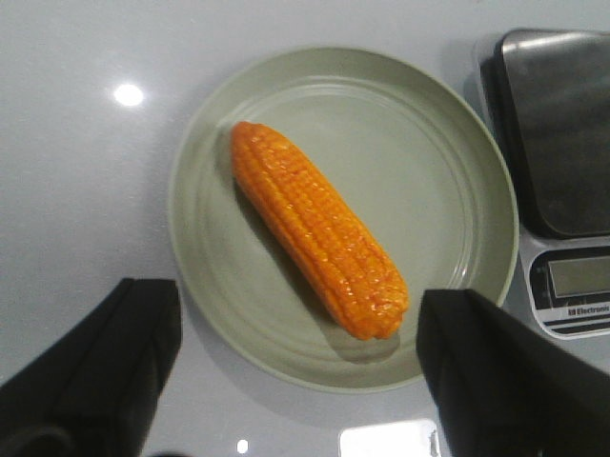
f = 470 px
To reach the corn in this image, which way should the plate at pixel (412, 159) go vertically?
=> down
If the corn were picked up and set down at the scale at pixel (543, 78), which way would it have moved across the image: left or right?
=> right
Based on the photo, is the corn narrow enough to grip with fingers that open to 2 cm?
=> nope
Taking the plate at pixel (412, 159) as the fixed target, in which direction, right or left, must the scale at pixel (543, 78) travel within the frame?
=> left
